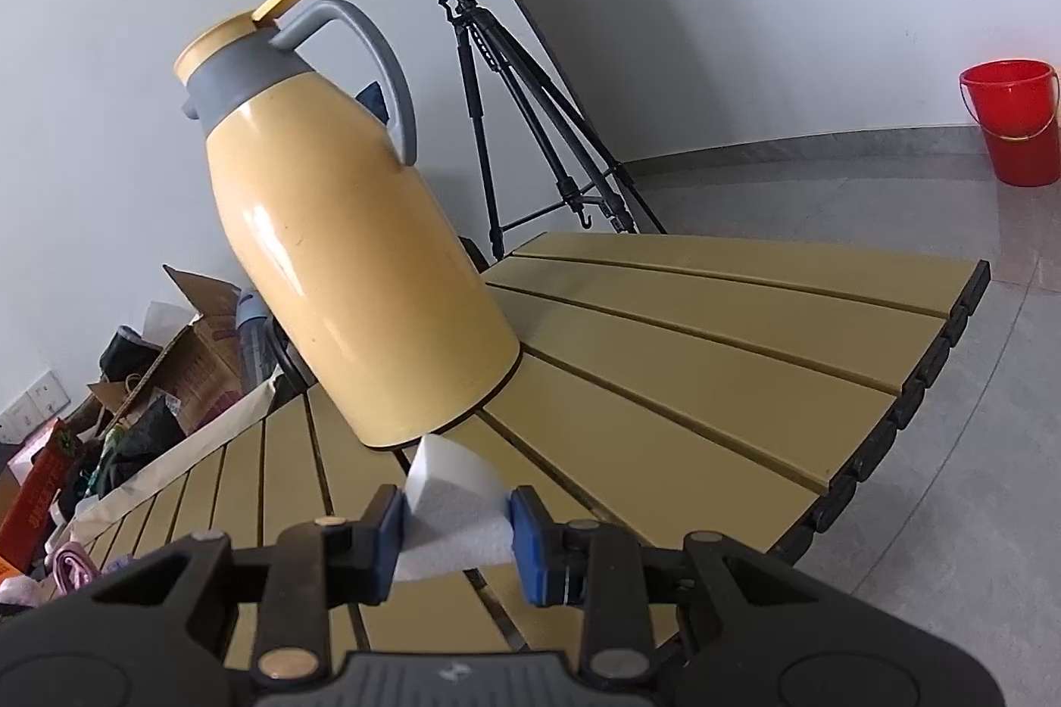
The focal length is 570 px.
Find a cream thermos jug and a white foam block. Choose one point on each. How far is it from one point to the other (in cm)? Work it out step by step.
Cream thermos jug: at (331, 217), depth ≈ 32.4 cm
White foam block: at (457, 521), depth ≈ 13.2 cm
Offset across the image ≈ 14.7 cm
Depth offset = 32.4 − 13.2 = 19.2 cm
Total distance = √(offset across the image² + depth offset²) = √(14.7² + 19.2²) = 24.2 cm
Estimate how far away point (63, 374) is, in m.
1.047
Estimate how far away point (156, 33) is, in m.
0.961
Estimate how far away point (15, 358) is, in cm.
99.9
